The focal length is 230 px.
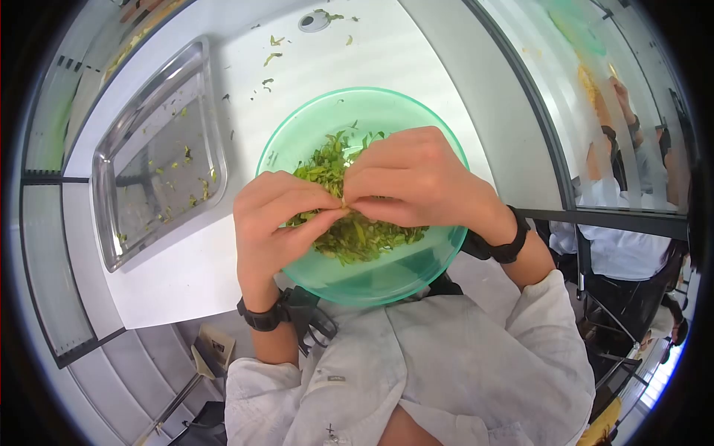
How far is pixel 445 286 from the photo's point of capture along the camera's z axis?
46.7 centimetres

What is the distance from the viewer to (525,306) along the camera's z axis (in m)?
0.23

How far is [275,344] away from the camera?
0.28m

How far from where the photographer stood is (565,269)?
0.57m

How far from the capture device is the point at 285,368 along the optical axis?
27.7cm

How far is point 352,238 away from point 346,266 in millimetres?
37

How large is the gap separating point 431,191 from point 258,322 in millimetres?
242

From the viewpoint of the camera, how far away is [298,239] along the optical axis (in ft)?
0.62

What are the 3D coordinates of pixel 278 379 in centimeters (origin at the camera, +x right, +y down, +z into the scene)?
(-11.1, 22.8, 24.7)

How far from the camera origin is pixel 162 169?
0.31m

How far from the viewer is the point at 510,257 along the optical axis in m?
0.22

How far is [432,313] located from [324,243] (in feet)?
0.65

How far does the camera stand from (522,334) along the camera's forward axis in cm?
20.6

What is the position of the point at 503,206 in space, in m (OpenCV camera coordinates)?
(0.153, -0.012, 0.205)

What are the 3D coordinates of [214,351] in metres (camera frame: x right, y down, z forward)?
(-0.982, 0.918, 1.130)

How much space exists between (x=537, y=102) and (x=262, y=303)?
36.5cm

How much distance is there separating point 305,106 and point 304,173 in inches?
3.26
